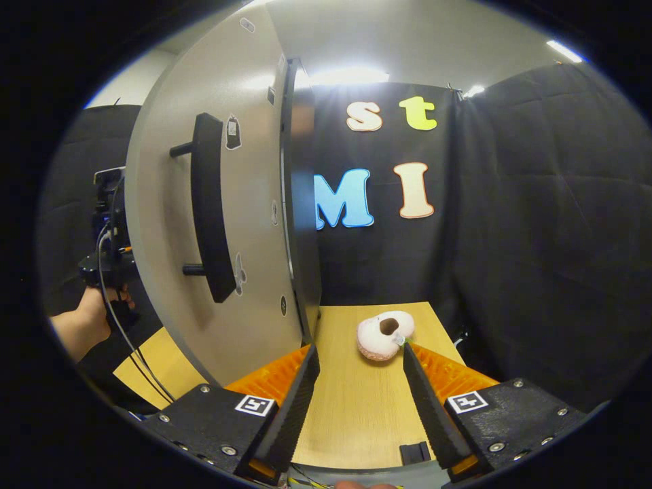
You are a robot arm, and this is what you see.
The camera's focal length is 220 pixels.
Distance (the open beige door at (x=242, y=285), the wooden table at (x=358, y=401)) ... 45.2 cm.
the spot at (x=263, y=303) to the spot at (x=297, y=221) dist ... 21.9 cm.
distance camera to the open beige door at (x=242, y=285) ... 23.4 cm.
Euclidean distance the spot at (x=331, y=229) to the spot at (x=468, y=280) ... 70.5 cm.
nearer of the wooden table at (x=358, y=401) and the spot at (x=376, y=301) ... The wooden table at (x=358, y=401).
